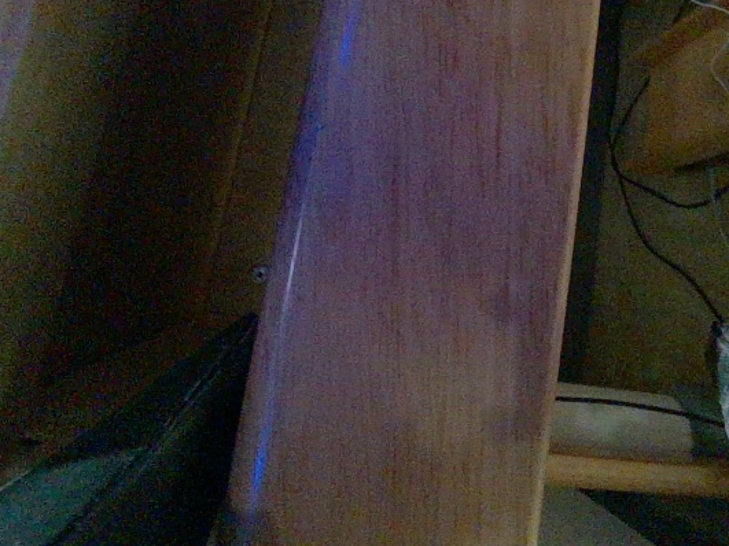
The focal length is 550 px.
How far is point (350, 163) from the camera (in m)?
0.08
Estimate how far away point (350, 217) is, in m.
0.08
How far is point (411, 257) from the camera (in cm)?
7.9
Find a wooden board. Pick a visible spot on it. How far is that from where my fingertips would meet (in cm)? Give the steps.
Where the fingertips would meet: pixel (486, 339), depth ≈ 10.2 cm
Wooden board: pixel (440, 218), depth ≈ 8.0 cm
Forward = object depth - fingertip depth = 8.0 - 10.2 = -2.2 cm
Right of the fingertips ≈ -0.9 cm
Down from the fingertips ≈ -2.2 cm
Distance = √(forward² + right² + down²) = √((-2.2)² + (-0.9)² + (-2.2)²) = 3.2 cm
